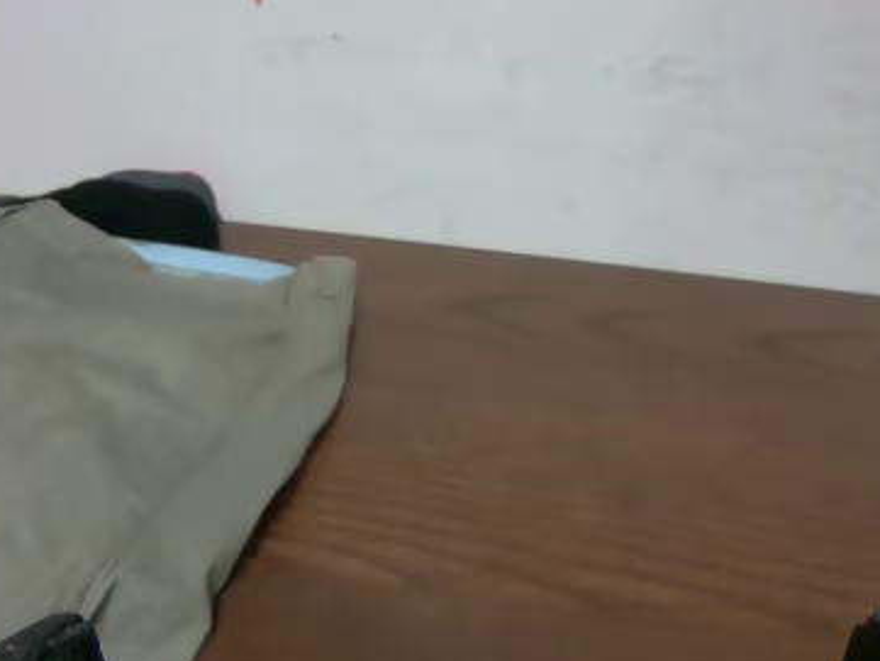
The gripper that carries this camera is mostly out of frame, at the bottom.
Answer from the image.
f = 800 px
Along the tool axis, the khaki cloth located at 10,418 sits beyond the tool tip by 20cm.
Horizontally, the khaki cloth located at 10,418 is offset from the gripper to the left.
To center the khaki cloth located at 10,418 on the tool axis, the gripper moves 19cm left and 8cm down.
